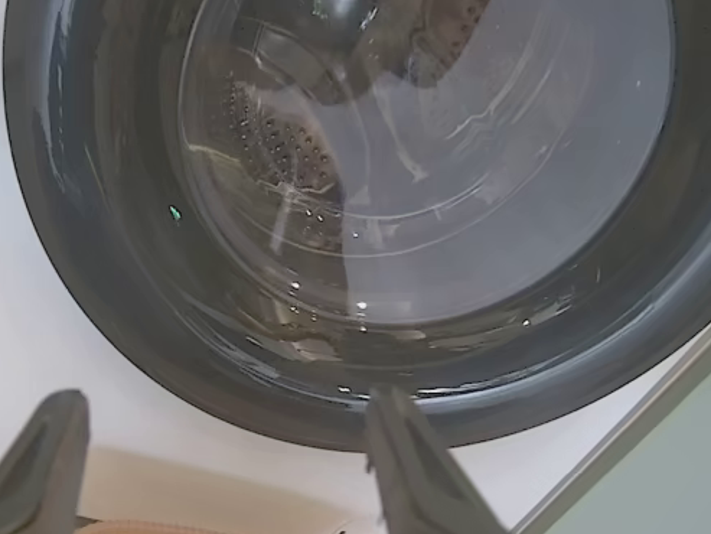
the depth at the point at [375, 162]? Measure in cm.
Roughly 49.2 cm.
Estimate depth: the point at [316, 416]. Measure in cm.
The point at [316, 416] sits about 53.1 cm away.
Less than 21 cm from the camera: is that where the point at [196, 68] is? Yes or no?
no
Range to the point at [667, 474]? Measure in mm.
I'd estimate 696 mm.
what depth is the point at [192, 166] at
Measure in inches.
The depth is 18.5 in.
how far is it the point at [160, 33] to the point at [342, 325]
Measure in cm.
My estimate is 23.5 cm.
